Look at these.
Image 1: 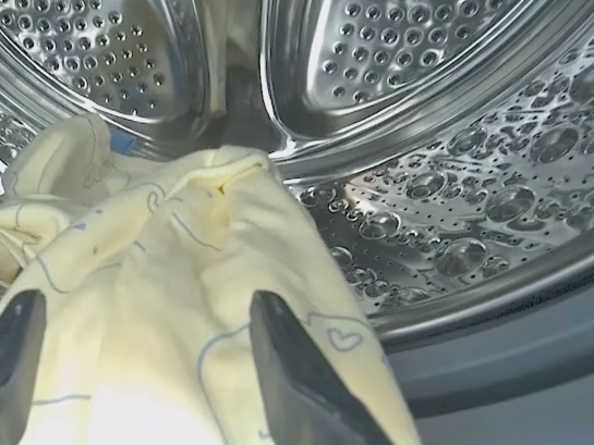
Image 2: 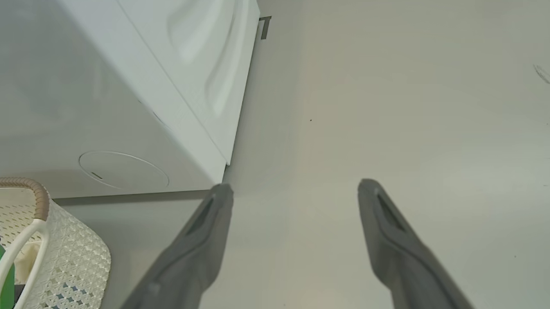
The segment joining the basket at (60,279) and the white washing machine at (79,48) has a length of 0.248 m.
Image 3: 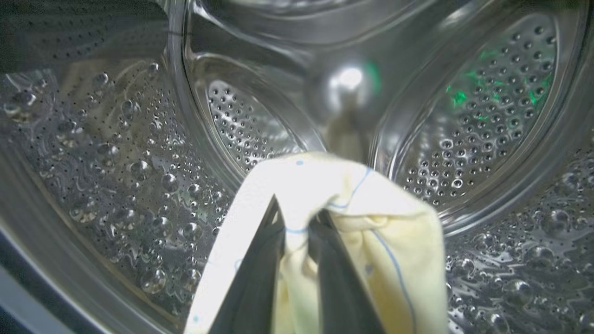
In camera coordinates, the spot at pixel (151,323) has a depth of 0.147 m.
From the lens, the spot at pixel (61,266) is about 0.119 m away.
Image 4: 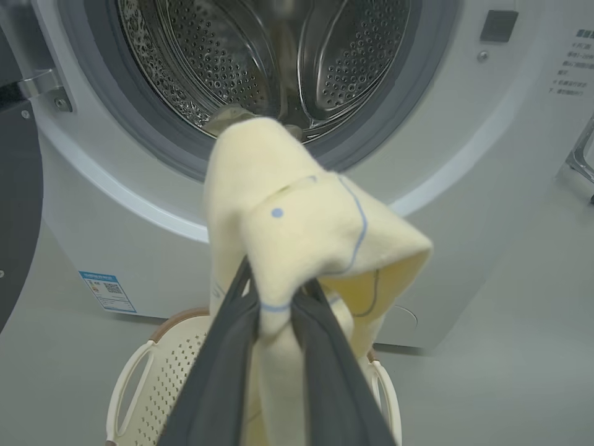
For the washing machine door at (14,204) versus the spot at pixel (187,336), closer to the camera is the washing machine door at (14,204).
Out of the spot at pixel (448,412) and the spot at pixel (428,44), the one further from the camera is the spot at pixel (448,412).
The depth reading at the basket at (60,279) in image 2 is 0.349 m.
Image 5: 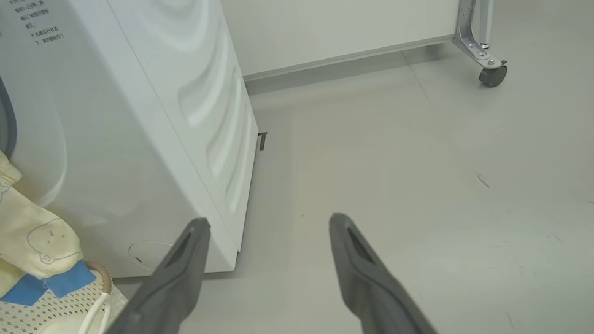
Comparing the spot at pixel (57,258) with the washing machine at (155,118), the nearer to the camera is the washing machine at (155,118).
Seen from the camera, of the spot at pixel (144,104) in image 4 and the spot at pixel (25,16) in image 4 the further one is the spot at pixel (144,104) in image 4.
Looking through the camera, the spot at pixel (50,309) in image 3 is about 0.109 m away.
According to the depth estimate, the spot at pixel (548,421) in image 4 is 0.450 m from the camera.
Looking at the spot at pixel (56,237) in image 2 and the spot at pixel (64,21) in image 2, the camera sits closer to the spot at pixel (64,21) in image 2.
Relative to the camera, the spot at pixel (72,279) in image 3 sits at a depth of 0.122 m.
